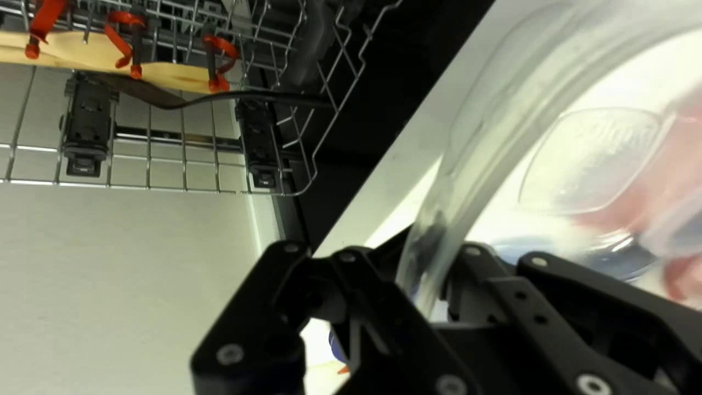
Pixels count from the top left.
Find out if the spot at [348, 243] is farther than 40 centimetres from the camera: No.
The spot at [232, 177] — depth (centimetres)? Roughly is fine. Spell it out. Fifty-eight centimetres.
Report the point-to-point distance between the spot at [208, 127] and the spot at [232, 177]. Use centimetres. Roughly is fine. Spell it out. Eight centimetres.
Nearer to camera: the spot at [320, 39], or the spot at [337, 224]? The spot at [337, 224].
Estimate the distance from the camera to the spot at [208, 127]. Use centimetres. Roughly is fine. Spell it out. Fifty-eight centimetres.
